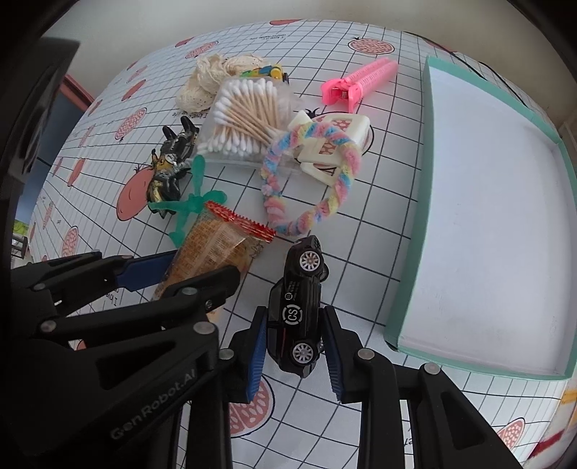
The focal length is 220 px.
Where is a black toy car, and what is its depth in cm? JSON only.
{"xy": [293, 324], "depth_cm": 9.9}
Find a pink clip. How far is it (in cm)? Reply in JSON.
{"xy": [349, 88], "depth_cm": 13.7}
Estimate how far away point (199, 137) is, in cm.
15.7
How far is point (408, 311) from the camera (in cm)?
9.3
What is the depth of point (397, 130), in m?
0.152
